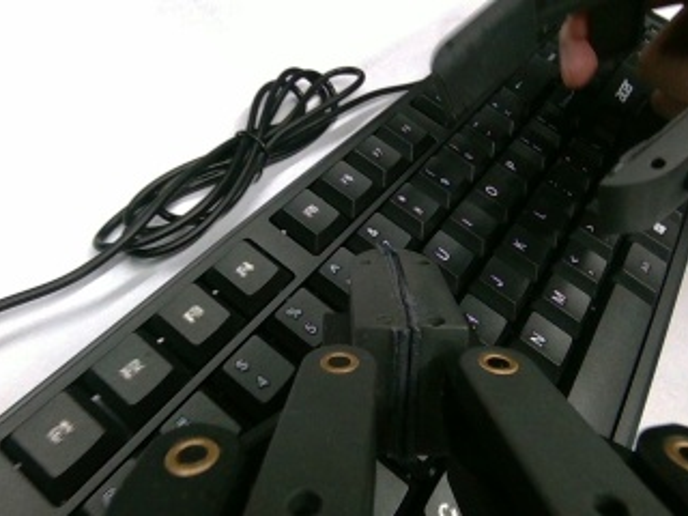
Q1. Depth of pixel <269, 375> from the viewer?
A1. 11.5 cm

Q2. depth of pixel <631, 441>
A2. 13.1 cm

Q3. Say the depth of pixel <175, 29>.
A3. 22.6 cm

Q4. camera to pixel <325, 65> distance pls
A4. 22.7 cm

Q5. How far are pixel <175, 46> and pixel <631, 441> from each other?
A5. 23.7 cm

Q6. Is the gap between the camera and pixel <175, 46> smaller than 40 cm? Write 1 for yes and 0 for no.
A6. 1

